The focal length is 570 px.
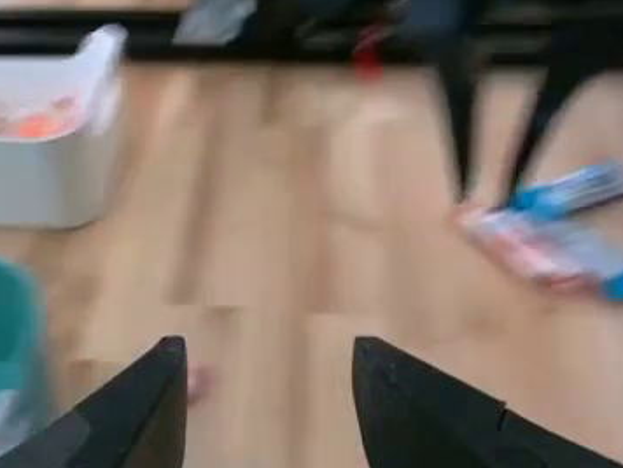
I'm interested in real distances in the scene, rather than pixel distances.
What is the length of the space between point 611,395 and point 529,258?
0.293 ft

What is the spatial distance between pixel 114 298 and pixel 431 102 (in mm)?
314

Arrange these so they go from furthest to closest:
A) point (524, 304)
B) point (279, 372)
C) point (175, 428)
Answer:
point (524, 304)
point (279, 372)
point (175, 428)

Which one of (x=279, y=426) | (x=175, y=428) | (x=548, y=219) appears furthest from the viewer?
(x=548, y=219)

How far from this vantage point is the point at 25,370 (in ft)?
0.708

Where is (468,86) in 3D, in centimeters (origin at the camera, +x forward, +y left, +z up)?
(24.9, -6.3, 6.0)

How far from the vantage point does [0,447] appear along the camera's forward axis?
198mm

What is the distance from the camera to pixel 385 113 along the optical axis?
0.487 m

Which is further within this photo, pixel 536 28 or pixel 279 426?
pixel 536 28

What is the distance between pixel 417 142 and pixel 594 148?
0.429 ft

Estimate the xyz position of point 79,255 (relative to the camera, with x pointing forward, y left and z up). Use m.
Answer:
(0.356, 0.153, -0.014)

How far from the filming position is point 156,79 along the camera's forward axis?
0.505 metres

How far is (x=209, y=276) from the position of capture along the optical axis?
0.353 m

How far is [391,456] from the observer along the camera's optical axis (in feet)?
0.291

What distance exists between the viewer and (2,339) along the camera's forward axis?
10.88 inches

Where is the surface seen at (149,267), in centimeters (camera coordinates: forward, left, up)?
(35.3, 10.4, -2.1)

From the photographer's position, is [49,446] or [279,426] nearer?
[49,446]

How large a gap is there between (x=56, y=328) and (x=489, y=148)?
1.117 ft

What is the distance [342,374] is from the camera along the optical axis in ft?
1.026

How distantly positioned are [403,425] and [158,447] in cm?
3.6

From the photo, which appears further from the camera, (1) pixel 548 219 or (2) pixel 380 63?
(2) pixel 380 63

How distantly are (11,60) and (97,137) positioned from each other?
13.4cm

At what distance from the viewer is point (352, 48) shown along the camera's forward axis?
0.530 metres
